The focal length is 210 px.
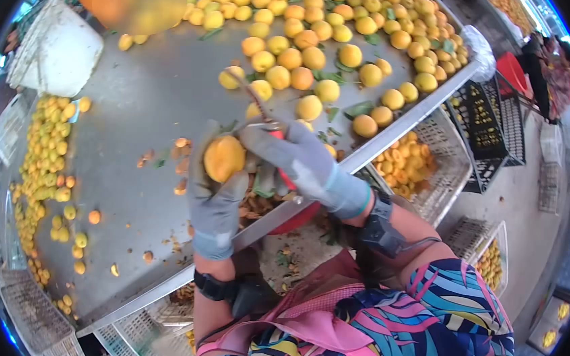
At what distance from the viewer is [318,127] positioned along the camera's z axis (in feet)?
1.239

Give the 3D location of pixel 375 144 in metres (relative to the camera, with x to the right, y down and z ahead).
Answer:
(0.154, -0.058, 0.327)

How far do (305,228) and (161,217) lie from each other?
52.4 cm

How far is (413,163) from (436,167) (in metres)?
0.168

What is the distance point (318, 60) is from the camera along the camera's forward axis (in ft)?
1.153

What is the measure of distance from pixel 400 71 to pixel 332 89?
8.17 inches

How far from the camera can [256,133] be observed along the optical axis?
0.645ft

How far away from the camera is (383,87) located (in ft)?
1.278

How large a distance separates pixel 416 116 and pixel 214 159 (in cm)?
35.6

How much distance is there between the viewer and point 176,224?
362 mm

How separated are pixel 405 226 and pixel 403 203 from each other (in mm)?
123

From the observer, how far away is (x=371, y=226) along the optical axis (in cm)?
20.8

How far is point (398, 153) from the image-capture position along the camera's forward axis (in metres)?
0.642

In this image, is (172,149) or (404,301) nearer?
(404,301)

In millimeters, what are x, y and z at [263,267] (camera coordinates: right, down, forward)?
(-82, 344, 744)

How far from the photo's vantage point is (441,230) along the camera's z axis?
729mm

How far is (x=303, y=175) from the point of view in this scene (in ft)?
0.660

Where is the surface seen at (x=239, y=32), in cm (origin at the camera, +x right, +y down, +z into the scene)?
(-11.0, -35.1, 40.2)

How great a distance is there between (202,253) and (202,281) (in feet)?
0.146
